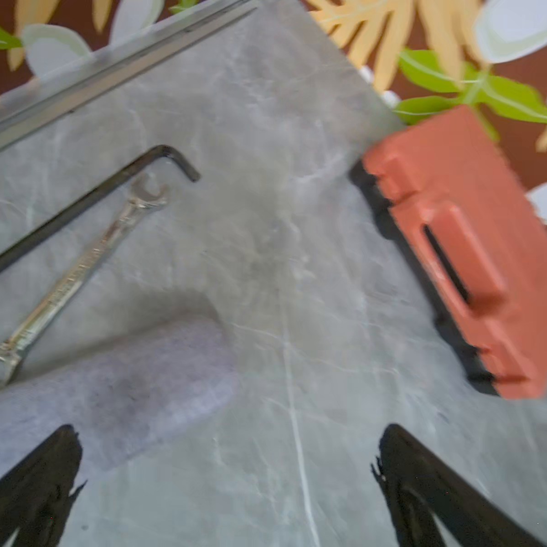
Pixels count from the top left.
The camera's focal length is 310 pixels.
**Question:** To close the horizontal gap between the wrench seen at column 72, row 284 and the gripper by moving only the gripper, should it be shifted left or right? Return JSON.
**Answer:** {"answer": "left"}

**Question:** Panning which way, right or left, would be a mistake if you want the wrench seen at column 72, row 284 centred in the shot? Return JSON.
**Answer:** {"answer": "right"}

